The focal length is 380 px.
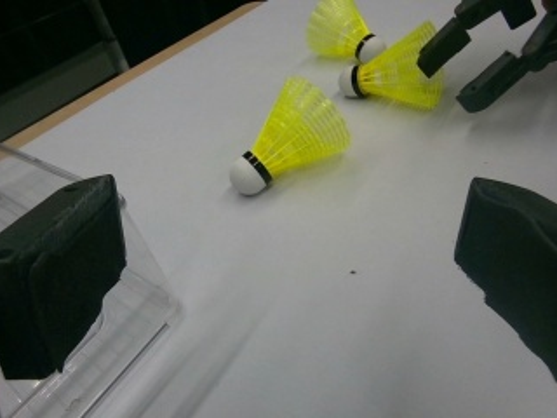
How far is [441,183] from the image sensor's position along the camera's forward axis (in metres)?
0.242

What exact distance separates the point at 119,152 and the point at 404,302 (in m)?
0.285

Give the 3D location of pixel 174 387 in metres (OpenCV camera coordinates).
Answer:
(-0.048, 0.083, 0.173)

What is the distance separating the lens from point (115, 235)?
8.7cm

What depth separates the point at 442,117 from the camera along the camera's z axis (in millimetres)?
296

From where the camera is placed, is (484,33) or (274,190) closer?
(274,190)

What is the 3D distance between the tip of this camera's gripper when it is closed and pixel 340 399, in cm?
9.2

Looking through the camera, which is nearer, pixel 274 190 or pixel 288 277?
pixel 288 277

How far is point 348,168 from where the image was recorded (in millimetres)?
271

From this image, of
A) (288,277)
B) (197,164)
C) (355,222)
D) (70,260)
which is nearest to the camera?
(70,260)

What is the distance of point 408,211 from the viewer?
23.0 cm

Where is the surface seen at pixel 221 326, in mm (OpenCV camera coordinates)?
(-29, 60, 193)

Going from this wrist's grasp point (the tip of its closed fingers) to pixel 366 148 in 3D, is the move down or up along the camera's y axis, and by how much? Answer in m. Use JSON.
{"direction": "up", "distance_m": 0.047}

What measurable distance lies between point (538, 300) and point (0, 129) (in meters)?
1.876

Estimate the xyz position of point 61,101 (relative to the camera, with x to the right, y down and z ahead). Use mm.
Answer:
(-973, -481, 1650)

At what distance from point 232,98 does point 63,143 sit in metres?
0.182

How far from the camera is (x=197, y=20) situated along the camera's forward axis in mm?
2000

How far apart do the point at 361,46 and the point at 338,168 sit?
0.164 metres

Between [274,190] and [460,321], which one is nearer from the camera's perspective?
[460,321]

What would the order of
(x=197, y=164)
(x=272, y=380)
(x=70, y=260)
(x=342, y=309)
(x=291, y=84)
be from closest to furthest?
(x=70, y=260)
(x=272, y=380)
(x=342, y=309)
(x=291, y=84)
(x=197, y=164)

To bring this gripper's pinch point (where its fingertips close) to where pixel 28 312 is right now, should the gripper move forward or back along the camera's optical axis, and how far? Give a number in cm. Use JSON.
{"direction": "back", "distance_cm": 5.1}

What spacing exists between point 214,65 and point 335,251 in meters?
0.345

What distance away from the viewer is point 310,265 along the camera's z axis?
0.212 meters

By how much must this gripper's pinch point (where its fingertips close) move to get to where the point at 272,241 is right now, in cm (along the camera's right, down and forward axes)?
(-0.9, 1.8, 11.9)

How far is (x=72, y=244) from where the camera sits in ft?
0.232

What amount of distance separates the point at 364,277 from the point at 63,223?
0.159 m

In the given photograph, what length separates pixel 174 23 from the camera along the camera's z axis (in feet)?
6.341
